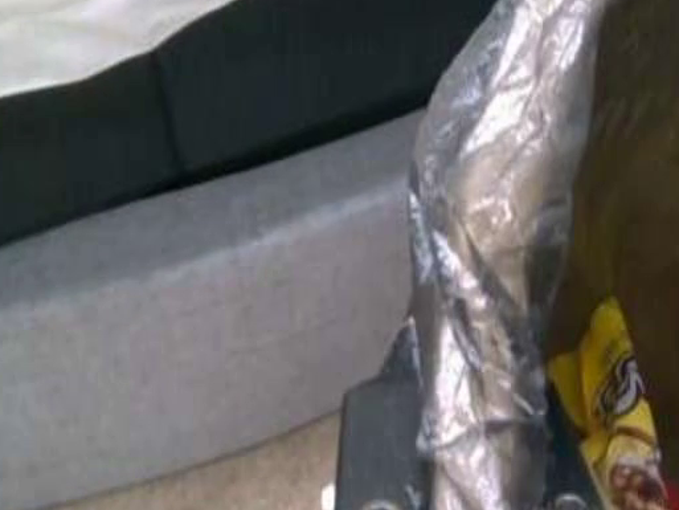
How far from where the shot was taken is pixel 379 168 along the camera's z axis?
464 millimetres

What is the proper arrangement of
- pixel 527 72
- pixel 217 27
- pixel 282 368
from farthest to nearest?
pixel 282 368 > pixel 217 27 > pixel 527 72

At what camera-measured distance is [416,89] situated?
463 mm

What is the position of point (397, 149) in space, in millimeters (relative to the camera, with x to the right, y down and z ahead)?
(42, -56, 470)

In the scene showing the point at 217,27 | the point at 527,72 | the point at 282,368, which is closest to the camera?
the point at 527,72

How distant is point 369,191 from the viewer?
1.499 feet

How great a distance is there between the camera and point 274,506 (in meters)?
0.534

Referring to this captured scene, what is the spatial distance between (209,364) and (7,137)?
177 millimetres

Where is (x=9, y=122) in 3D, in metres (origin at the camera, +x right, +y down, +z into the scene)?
(-0.178, -0.053, 0.369)

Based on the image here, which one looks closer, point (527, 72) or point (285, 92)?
point (527, 72)

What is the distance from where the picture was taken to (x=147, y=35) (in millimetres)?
334

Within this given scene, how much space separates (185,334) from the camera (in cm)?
45.9

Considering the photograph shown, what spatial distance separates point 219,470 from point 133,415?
0.092m

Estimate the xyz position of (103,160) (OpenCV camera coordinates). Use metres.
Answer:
(-0.141, -0.041, 0.406)

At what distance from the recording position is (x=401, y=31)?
42.9 centimetres

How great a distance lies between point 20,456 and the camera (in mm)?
480

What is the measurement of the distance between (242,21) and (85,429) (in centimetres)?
25.5

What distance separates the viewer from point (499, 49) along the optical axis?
0.113 metres

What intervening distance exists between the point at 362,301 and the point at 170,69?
0.189 meters

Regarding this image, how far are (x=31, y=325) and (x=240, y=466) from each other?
20.0 cm

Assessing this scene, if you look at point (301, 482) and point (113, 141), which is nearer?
point (113, 141)

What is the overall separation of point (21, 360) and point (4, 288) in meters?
0.042

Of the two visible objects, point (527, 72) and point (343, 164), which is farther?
point (343, 164)
